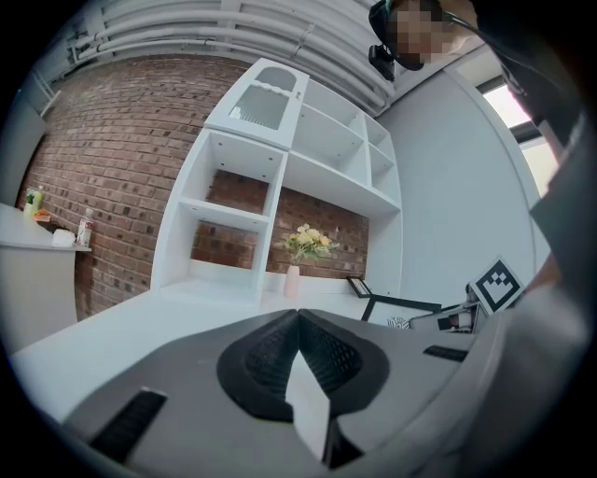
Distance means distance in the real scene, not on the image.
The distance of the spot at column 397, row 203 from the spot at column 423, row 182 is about 472 millimeters.
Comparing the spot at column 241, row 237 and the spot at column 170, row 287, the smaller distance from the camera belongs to the spot at column 170, row 287.
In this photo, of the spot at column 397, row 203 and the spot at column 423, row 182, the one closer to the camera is the spot at column 397, row 203.
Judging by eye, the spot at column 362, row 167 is 625 millimeters from the camera.
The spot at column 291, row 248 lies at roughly 629 millimeters from the camera.
